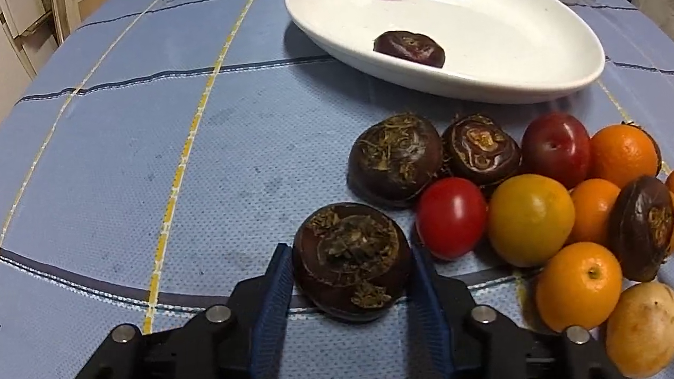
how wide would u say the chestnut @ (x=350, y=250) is 43mm
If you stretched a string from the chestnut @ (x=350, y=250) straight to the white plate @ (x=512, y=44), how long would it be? 225mm
